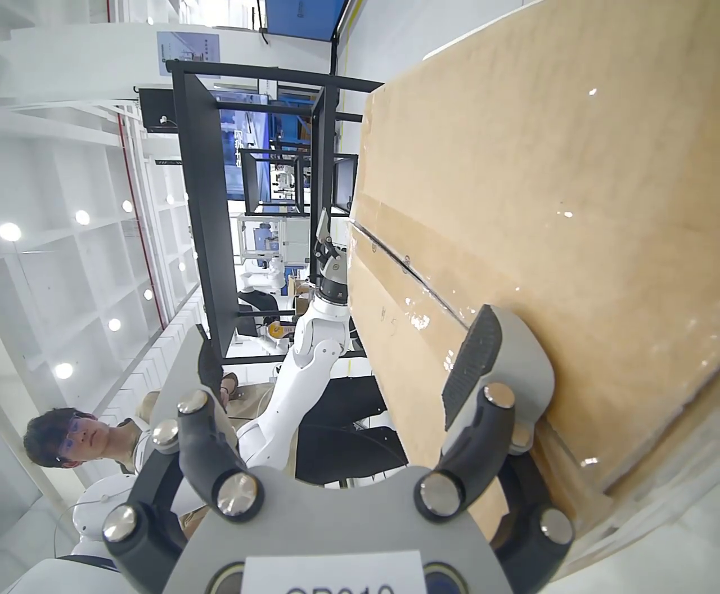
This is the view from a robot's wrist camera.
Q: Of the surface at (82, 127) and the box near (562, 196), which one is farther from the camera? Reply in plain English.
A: The surface at (82, 127).
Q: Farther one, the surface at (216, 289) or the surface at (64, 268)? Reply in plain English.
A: The surface at (64, 268) is the farther one.
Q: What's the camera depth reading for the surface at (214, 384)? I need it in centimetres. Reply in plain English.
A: 9.3 cm.
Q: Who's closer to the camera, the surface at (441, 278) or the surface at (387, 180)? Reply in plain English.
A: The surface at (441, 278) is the nearer one.
